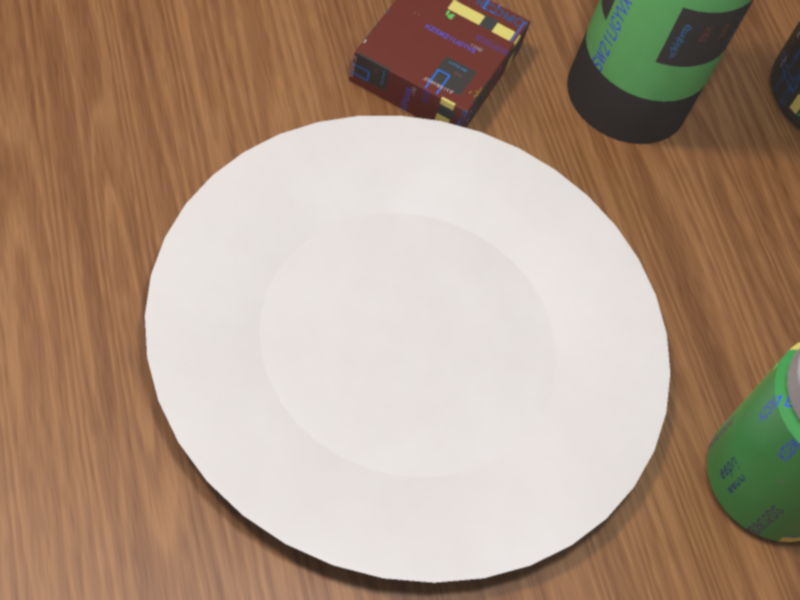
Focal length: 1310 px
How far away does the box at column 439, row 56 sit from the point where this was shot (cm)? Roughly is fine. Approx. 75 centimetres.
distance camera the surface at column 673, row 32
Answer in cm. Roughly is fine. Approx. 69 centimetres.
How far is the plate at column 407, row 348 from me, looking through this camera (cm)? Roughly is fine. Approx. 67 centimetres.
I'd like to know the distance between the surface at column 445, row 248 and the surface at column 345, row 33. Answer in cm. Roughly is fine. Approx. 16 centimetres.
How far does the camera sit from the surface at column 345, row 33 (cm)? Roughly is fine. Approx. 78 centimetres.
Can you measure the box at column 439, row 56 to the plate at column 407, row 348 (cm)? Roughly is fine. Approx. 18 centimetres.
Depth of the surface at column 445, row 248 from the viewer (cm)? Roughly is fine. Approx. 71 centimetres.
